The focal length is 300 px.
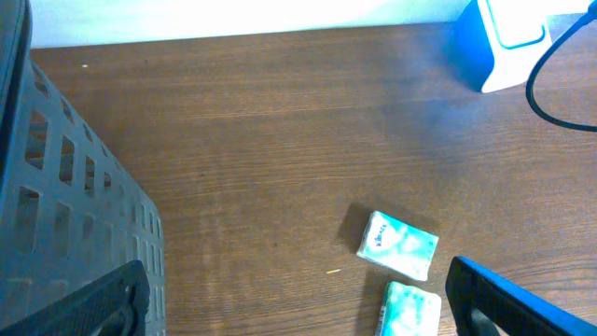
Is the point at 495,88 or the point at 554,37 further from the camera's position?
the point at 554,37

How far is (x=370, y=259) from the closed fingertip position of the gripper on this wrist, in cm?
25.6

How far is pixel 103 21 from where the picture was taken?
0.431 meters

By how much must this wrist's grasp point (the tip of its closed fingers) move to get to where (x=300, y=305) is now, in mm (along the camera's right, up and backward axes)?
(2, -116, -235)

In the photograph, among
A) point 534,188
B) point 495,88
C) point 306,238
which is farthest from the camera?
point 495,88

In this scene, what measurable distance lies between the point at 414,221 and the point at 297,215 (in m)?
0.144

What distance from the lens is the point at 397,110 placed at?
1.412 feet

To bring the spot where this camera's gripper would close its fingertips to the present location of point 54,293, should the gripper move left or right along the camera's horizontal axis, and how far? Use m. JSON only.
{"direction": "left", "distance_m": 0.107}

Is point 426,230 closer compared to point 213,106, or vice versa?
point 426,230

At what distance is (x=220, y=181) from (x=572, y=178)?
1.522 feet

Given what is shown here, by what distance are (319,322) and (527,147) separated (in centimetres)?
36.4

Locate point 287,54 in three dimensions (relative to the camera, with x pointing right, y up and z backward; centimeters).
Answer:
(-1.9, 17.4, -46.1)

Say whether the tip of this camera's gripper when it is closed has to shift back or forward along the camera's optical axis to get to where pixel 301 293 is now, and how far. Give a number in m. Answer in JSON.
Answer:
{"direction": "forward", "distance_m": 0.240}

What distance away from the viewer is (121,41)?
0.461 m

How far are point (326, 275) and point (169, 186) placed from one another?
0.220 metres

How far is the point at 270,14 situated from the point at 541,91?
0.424m

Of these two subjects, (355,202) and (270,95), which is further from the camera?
(270,95)

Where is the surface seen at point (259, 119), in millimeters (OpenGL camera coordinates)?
(-55, 69, -418)

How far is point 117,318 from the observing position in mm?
83

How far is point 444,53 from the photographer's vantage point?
0.474 metres

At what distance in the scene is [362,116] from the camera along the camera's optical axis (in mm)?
425

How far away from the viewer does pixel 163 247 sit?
0.349m

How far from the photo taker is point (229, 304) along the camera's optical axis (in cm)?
32.8

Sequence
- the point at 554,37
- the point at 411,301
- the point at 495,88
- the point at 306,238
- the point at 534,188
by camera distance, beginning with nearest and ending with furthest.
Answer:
the point at 411,301 → the point at 306,238 → the point at 534,188 → the point at 495,88 → the point at 554,37

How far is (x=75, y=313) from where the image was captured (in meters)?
0.067

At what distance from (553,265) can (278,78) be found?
0.424m

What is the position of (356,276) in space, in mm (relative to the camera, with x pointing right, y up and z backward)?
(65, -123, -344)
